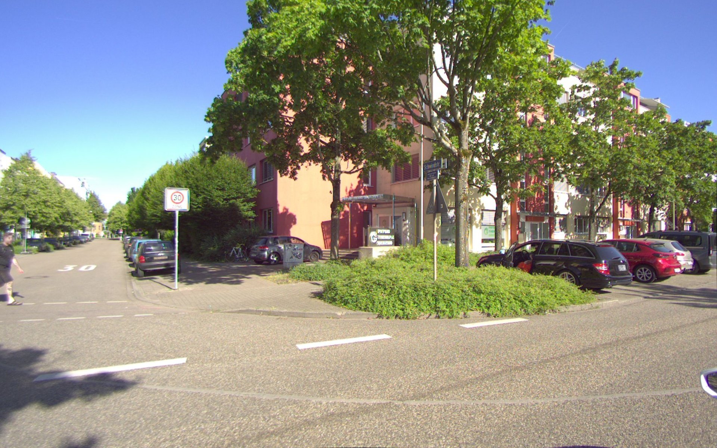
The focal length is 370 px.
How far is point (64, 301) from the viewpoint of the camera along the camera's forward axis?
30.0 feet

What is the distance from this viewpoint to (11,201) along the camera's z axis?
33.9m

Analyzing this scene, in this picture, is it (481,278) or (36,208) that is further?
(36,208)

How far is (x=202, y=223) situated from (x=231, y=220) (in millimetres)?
1804

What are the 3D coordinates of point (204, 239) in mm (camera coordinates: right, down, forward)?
(-10072, 802, 23702)

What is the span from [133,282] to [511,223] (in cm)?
2364

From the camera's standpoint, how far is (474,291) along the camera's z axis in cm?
785

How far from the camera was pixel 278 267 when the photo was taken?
15.3 metres

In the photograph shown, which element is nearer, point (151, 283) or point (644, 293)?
point (644, 293)

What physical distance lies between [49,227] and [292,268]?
159ft

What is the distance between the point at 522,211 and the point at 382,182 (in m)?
10.2

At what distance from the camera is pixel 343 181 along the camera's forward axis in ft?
86.2

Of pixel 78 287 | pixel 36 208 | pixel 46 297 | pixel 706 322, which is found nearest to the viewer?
pixel 706 322

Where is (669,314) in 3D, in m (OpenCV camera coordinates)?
(6.07, 1.67, 7.25)

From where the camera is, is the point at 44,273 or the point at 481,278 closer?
the point at 481,278

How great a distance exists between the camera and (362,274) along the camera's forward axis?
923 cm

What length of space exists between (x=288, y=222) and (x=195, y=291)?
1369 cm

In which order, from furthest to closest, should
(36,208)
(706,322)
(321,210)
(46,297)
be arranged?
(36,208) → (321,210) → (46,297) → (706,322)

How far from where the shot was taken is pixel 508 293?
26.0 ft

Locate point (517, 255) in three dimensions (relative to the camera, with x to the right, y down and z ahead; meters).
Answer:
(5.11, 0.90, 12.07)

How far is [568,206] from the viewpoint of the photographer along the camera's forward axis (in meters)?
31.8

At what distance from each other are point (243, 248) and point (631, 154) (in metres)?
23.7

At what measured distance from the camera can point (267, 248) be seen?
1875 cm
